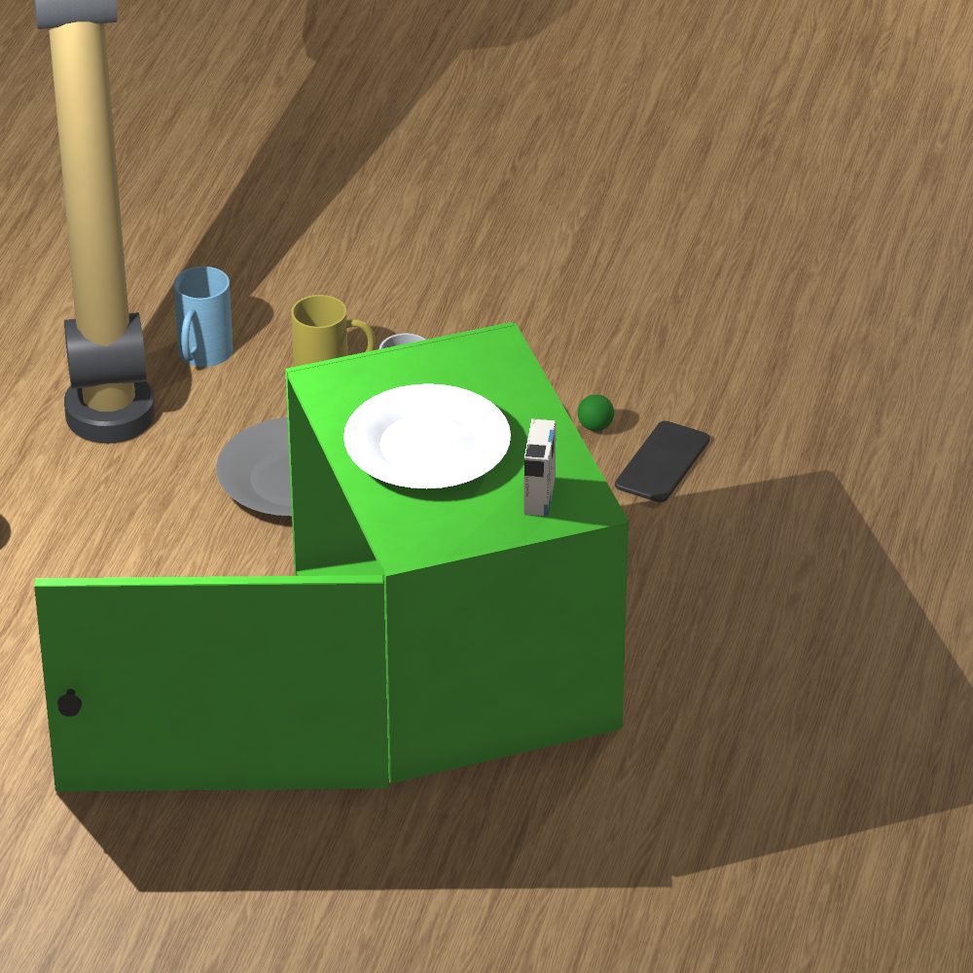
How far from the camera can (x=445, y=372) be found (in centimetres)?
445.5

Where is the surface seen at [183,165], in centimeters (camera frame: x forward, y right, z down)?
(533.8, -42.8, -45.3)

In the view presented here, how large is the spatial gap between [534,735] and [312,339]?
2.414 feet

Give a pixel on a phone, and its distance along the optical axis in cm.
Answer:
(662, 461), 481.5 cm

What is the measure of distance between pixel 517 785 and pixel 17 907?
1.945 feet

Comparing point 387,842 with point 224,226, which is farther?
point 224,226

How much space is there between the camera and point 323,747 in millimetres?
4323

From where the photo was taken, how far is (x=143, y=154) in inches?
211.05

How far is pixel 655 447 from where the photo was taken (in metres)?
4.84

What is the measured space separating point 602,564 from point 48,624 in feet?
2.05

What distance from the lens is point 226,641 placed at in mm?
4217

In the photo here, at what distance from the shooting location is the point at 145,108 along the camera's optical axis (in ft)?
17.88

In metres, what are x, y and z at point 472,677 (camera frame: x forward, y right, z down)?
(4.313, -0.016, 0.218)

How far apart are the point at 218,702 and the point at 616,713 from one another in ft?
1.58

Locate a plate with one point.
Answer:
(427, 436)

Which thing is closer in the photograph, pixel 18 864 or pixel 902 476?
pixel 18 864

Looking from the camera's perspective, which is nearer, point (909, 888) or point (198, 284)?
point (909, 888)

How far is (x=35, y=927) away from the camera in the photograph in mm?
4200

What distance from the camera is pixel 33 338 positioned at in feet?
16.50
